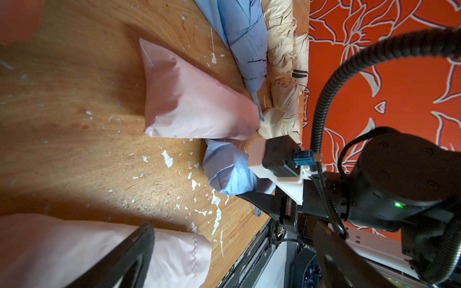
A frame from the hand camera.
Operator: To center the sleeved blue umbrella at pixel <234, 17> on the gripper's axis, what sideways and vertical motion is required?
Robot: Right: 0.1 in; up: 4.9 in
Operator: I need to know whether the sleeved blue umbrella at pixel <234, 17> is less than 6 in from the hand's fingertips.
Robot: No
